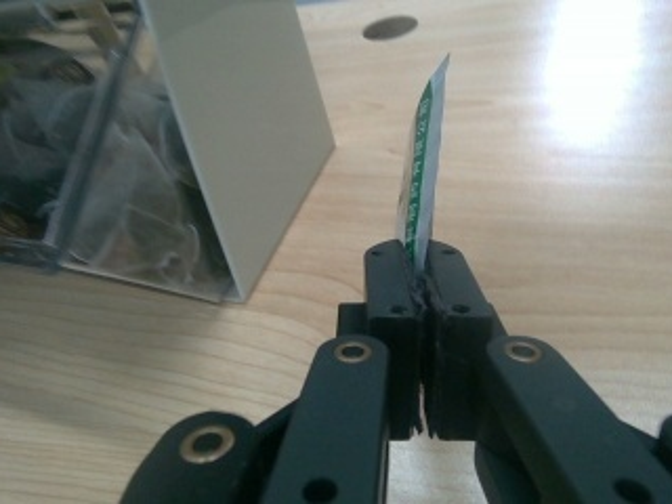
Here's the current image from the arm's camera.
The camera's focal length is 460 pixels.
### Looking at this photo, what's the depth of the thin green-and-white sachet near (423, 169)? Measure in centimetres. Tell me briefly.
The thin green-and-white sachet near (423, 169) has a depth from the camera of 10.9 cm.

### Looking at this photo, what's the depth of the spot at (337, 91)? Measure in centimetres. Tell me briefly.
The spot at (337, 91) has a depth from the camera of 34.2 cm.

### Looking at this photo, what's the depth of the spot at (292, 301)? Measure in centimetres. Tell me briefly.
The spot at (292, 301) has a depth from the camera of 21.3 cm.

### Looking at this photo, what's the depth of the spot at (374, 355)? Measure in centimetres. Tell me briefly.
The spot at (374, 355) has a depth from the camera of 7.1 cm.

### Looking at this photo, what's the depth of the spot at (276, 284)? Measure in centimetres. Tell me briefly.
The spot at (276, 284) has a depth from the camera of 22.3 cm.

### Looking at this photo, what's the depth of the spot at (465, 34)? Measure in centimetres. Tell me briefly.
The spot at (465, 34) has a depth from the camera of 35.5 cm.

